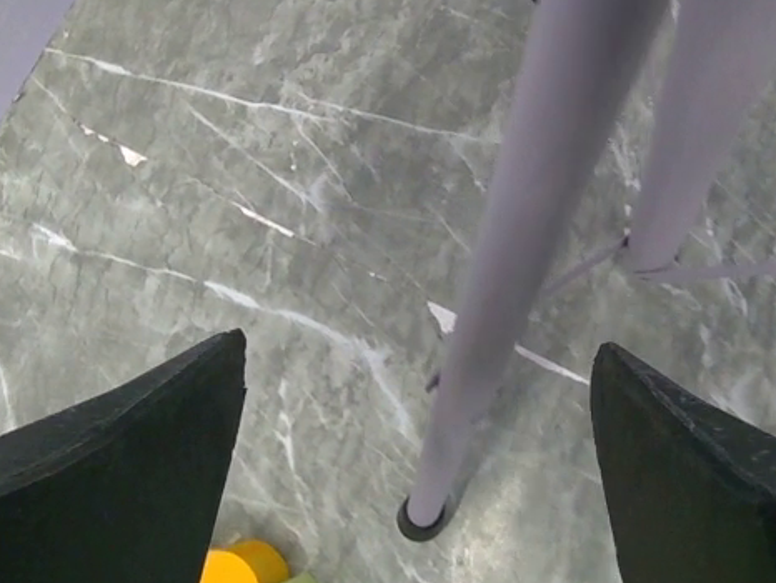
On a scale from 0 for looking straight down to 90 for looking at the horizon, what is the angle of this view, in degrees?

19

